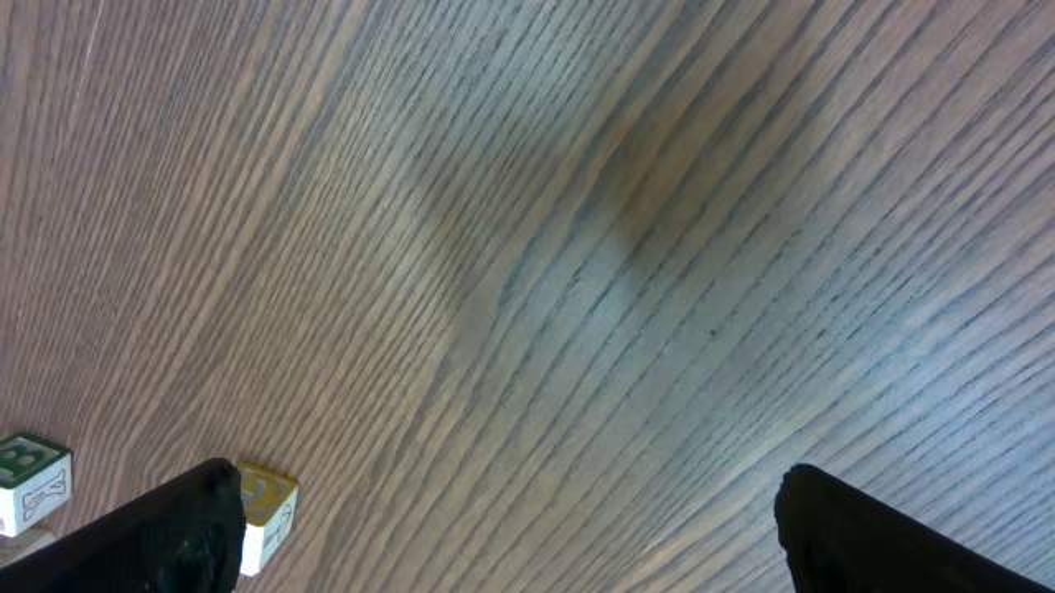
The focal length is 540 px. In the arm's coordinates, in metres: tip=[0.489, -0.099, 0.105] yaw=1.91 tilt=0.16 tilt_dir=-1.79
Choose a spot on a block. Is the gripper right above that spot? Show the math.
Block: at (35, 460)
Spot straight below the gripper: (563, 289)
Offset right in the image: about -0.254 m
Offset up in the image: about -0.101 m
Image right, in the arm's axes = (cos(yaw), sin(yaw)) = (cos(1.91), sin(1.91)) = (-0.333, 0.943)
Image up, in the arm's axes = (-sin(yaw), cos(yaw)) = (-0.943, -0.333)
Move = offset right * image right + offset up * image up = -0.254 * (-0.333, 0.943) + (-0.101) * (-0.943, -0.333) = (0.180, -0.206) m
Goal = tip + move = (0.489, -0.099) + (0.180, -0.206) = (0.669, -0.305) m
Distance to move = sqrt(0.180^2 + (-0.206)^2) = 0.274 m
Lined up (within 0.02 m)? 0.274 >= 0.02, so no
